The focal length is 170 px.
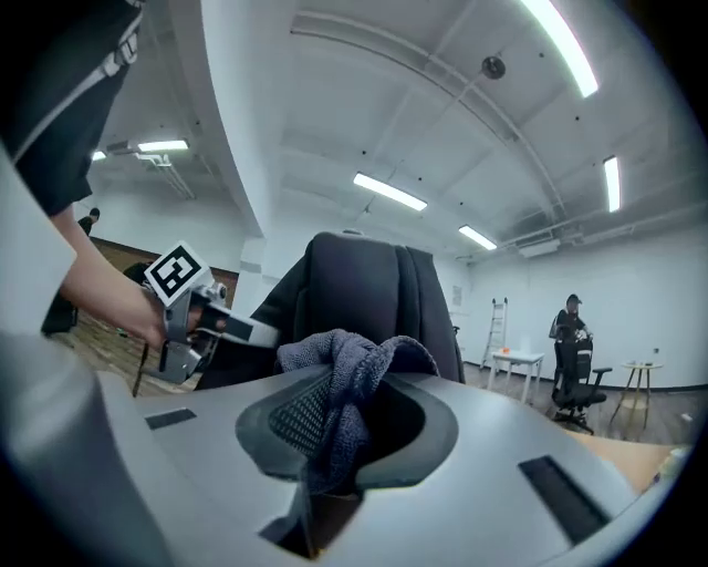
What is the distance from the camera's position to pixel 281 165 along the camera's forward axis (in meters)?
2.452

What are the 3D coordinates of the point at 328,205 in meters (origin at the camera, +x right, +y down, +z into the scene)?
(-0.471, -1.568, 3.274)

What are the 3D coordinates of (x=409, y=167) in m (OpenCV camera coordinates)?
(0.979, -1.881, 2.383)

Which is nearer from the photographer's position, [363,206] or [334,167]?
[334,167]

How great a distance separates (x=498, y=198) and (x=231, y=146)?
13.429 feet

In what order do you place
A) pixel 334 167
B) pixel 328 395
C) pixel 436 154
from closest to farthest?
pixel 328 395
pixel 436 154
pixel 334 167

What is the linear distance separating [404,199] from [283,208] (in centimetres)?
230.4

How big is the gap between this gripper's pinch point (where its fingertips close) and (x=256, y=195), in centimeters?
248.5

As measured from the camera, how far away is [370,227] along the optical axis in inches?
144.92

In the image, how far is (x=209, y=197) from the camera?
266.5 centimetres

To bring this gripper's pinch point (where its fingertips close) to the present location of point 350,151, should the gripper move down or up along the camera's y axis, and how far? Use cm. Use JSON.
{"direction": "up", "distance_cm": 208.9}

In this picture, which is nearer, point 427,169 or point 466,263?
point 427,169

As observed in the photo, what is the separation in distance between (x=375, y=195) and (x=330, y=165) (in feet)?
3.377

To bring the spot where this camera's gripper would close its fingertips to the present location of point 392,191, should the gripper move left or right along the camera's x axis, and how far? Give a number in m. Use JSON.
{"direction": "right", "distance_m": 0.610}

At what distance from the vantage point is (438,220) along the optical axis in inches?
135.44

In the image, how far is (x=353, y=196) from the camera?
124.28 inches

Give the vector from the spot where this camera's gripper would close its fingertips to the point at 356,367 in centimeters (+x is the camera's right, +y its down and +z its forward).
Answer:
(1.1, 0.0, -1.0)

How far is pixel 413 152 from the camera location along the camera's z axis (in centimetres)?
210.2

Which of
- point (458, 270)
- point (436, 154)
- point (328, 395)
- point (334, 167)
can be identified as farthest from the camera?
point (458, 270)

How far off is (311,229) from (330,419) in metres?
3.457

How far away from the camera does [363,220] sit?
11.877 ft

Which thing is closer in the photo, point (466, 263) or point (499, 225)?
point (499, 225)

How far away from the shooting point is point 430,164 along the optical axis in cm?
223.0

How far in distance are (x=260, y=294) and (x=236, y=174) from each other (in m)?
2.119

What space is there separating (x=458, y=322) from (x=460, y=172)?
12.412 ft

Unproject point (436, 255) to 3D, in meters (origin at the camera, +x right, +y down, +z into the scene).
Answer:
(2.322, -0.705, 4.226)

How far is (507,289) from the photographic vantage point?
3355 millimetres
